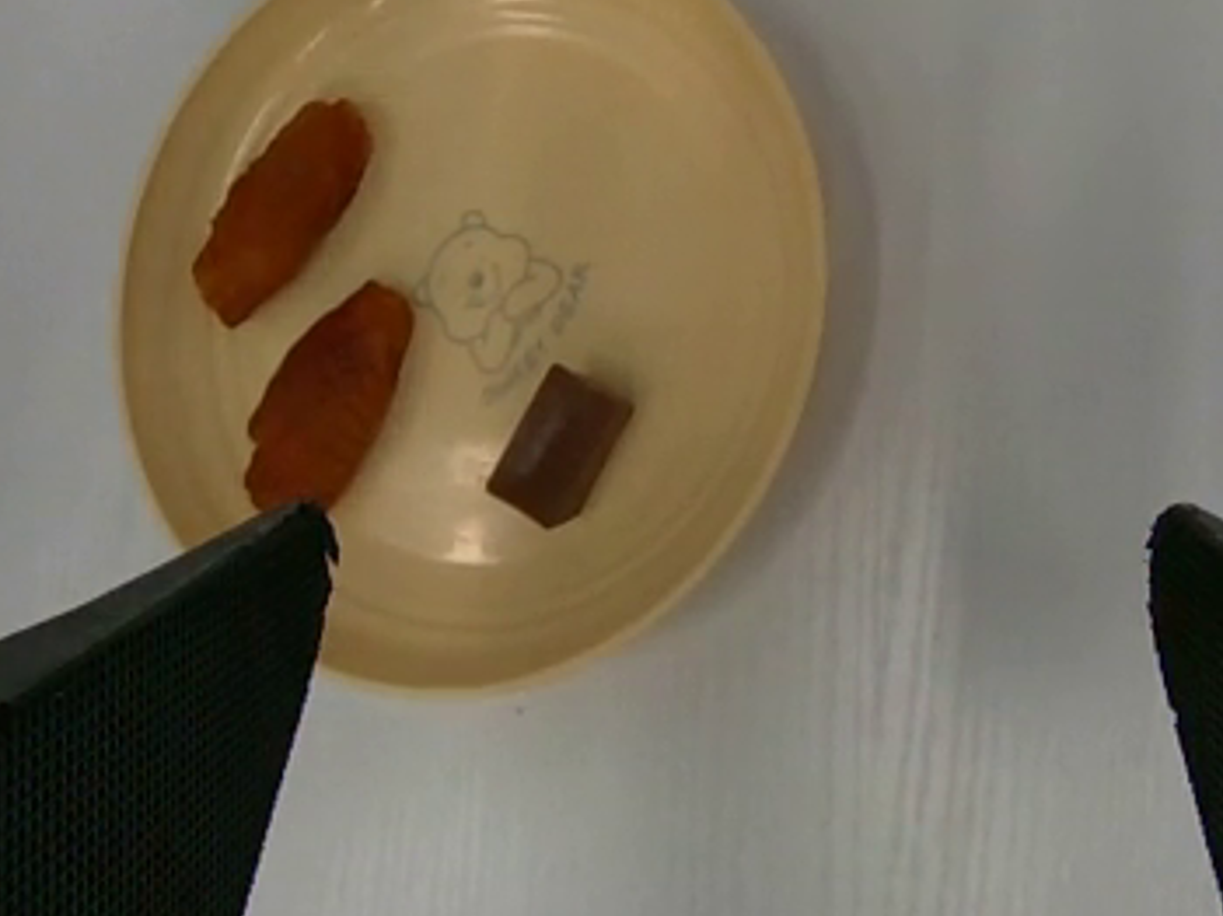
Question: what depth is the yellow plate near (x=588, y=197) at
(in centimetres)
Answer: Somewhere near 35.2 centimetres.

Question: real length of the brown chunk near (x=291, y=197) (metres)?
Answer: It comes to about 0.065 metres.

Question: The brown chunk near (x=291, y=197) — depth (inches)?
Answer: 14.3 inches from the camera.

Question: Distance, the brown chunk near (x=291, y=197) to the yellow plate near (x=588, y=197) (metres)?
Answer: Best guess: 0.081 metres.

